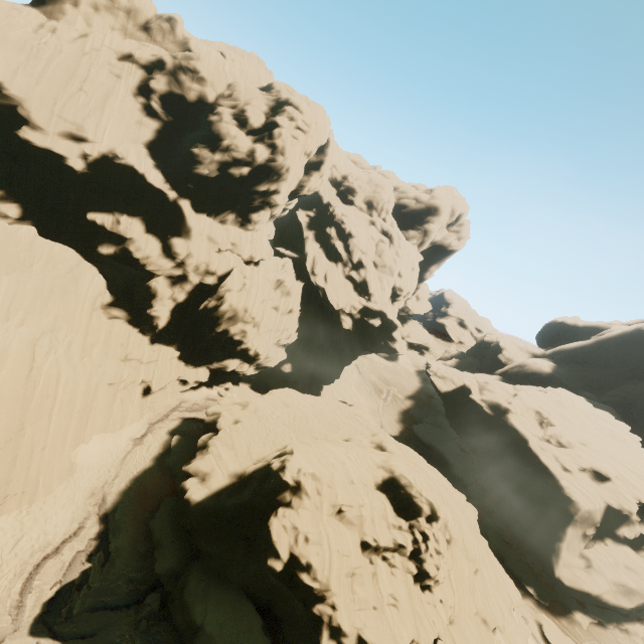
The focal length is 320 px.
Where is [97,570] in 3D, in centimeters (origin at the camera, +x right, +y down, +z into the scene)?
(-1394, 1537, 1995)

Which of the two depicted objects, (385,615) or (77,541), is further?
(77,541)

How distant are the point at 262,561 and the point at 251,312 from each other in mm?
25692

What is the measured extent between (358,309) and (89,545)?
141 feet

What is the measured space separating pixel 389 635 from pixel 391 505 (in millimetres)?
5972

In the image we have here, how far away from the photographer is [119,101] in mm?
34875

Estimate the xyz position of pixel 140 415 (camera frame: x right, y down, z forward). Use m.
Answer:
(-18.47, 9.47, 32.75)

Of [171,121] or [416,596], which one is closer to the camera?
[416,596]

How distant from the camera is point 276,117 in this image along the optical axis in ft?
124

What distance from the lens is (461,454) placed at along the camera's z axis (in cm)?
5772

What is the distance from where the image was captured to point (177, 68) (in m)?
37.2

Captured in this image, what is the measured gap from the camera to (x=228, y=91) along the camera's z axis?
38.8m

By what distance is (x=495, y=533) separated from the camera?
4000cm

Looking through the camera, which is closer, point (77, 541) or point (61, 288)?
point (77, 541)

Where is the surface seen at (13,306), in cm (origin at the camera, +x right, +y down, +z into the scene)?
(-2255, -114, 2355)

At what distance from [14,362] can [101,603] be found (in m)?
15.1

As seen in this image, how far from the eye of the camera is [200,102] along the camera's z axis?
1496 inches

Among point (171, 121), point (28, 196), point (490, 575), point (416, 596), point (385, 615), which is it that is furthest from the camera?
point (171, 121)

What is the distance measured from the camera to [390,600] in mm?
17625

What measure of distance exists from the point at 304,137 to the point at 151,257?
905 inches

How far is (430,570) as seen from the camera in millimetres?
19266

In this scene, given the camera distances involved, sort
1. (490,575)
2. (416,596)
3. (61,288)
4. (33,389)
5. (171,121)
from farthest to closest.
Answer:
1. (171,121)
2. (61,288)
3. (490,575)
4. (33,389)
5. (416,596)

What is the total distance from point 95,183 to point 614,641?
68.3 metres
